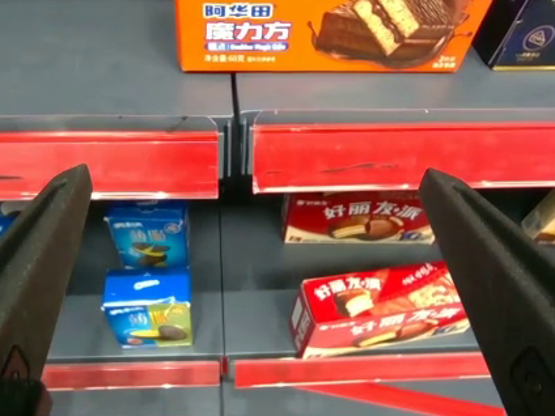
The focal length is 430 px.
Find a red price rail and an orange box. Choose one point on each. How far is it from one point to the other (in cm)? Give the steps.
Red price rail: at (528, 128), depth ≈ 24.2 cm
Orange box: at (280, 15), depth ≈ 23.8 cm
Offset across the image ≈ 15.5 cm
Depth offset = 24.2 − 23.8 = 0.4 cm
Distance = √(offset across the image² + depth offset²) = √(15.5² + 0.4²) = 15.5 cm
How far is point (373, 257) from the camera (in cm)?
64.4
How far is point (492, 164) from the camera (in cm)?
25.2
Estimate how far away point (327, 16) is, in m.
0.239
